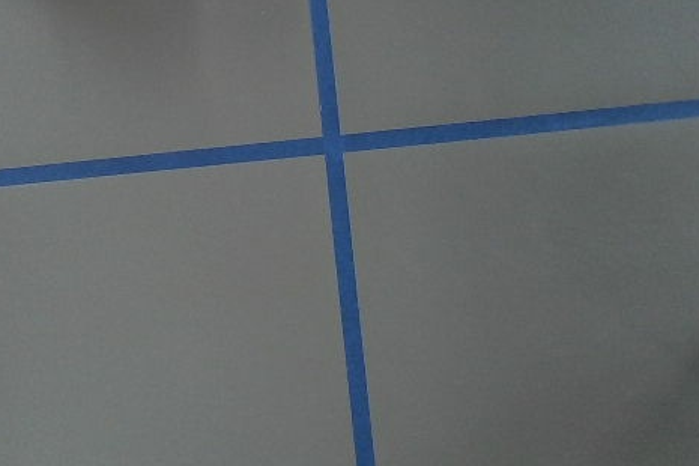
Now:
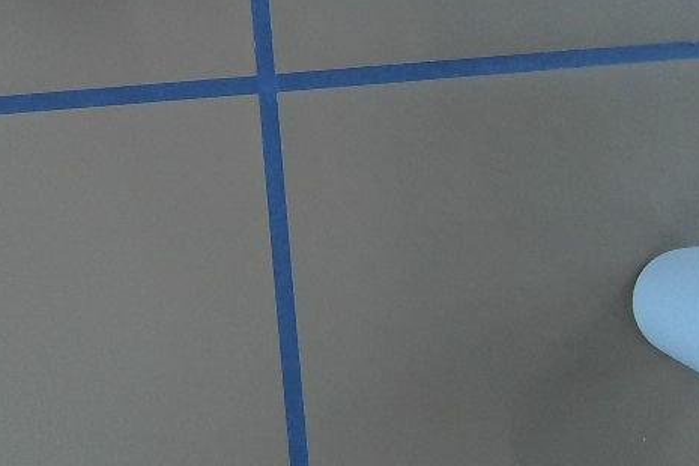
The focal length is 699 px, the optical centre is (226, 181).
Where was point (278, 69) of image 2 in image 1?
[344, 131]
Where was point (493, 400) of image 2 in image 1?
[568, 458]
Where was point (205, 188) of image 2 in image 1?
[274, 246]
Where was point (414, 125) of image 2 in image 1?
[480, 183]
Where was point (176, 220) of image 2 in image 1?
[247, 277]
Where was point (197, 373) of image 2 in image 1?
[269, 426]
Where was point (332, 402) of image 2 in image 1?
[403, 457]
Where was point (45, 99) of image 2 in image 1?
[122, 164]
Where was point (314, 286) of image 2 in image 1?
[383, 342]
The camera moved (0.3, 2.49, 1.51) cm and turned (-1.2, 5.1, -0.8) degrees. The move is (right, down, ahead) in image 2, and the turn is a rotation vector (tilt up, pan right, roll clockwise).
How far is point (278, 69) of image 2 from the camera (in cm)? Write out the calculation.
Same point in image 1: (344, 131)
Lens distortion: small
With the camera's turn undone = (344, 131) rotated by (1.2, -5.1, 0.8) degrees = (282, 118)
Parallax in y = 118 - 69 = 49 px
Pixels from centre = 118 - 181 = -63 px
Depth = (focal length * move down - pixels from centre * move ahead) / parallax = (699 * 2.49 - (-63) * 1.51) / 49 = (1740.51 - (-95.13)) / 49 = 1835.64 / 49 = 37.5 cm
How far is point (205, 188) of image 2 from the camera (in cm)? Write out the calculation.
Same point in image 1: (274, 246)
Lens distortion: small
With the camera's turn undone = (274, 246) rotated by (1.2, -5.1, 0.8) degrees = (211, 231)
Parallax in y = 231 - 188 = 43 px
Pixels from centre = 231 - 181 = 50 px
Depth = (focal length * move down - pixels from centre * move ahead) / parallax = (699 * 2.49 - 50 * 1.51) / 43 = (1740.51 - 75.5) / 43 = 1665.01 / 43 = 38.7 cm
